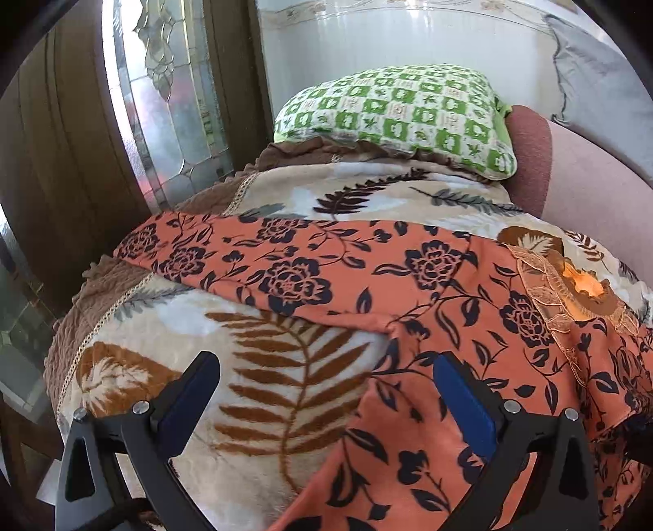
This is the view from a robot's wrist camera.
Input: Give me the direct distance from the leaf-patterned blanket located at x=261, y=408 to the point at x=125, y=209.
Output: Measured point to point, the leaf-patterned blanket located at x=261, y=408 and the point at x=125, y=209 are 72.5 centimeters apart.
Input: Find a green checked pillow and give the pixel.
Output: x=400, y=110
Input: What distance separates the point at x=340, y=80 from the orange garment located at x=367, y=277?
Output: The vector from the point at x=340, y=80 to the orange garment located at x=367, y=277 has a length of 49.1 centimeters.
